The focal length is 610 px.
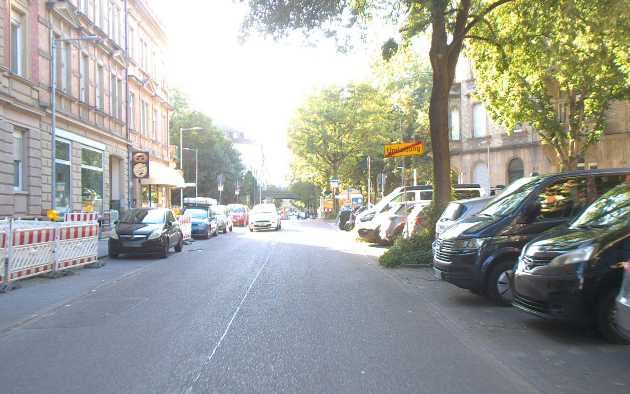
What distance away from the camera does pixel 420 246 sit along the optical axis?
1490cm

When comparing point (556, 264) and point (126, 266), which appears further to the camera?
point (126, 266)

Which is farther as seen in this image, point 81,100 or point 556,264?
point 81,100

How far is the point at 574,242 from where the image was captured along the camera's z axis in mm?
6873

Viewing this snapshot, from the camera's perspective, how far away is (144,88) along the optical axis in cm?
3560

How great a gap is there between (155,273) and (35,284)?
2800 mm

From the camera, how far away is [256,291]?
35.2 feet

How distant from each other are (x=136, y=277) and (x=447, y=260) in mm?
7456

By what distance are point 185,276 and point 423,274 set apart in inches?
208

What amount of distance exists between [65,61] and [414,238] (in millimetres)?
17067

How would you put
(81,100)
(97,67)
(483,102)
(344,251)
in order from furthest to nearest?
(483,102), (97,67), (81,100), (344,251)

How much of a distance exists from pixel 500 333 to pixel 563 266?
1.13m

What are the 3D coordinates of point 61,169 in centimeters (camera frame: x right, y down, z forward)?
(-1037, -108, 2493)

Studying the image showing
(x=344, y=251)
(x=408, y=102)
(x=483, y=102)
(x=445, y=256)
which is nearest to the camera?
(x=445, y=256)

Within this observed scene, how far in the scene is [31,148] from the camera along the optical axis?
21184mm

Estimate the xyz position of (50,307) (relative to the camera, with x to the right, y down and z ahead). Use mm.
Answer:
(-4358, 1731, 10049)

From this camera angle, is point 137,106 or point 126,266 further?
point 137,106

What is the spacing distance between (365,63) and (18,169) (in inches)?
484

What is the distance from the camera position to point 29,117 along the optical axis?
69.3ft

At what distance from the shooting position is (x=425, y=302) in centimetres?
973

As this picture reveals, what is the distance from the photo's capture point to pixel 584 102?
29.7 meters

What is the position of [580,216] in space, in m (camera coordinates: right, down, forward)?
(3.54, 0.24, 8.05)

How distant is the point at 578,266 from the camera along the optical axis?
259 inches
